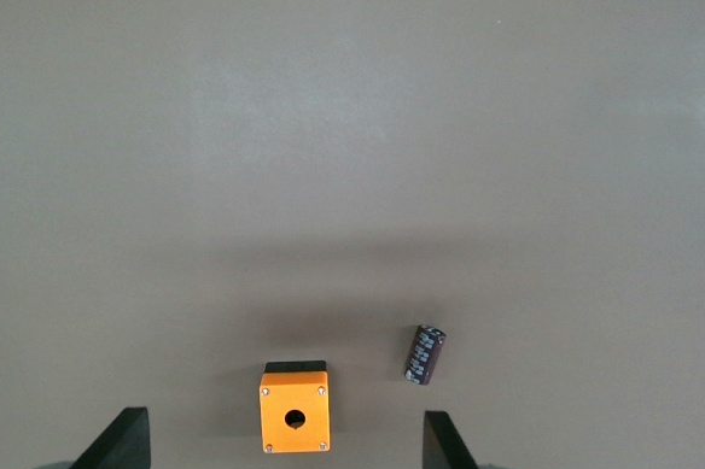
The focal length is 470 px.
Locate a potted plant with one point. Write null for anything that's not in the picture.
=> null
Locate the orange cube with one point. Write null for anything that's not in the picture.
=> (293, 412)
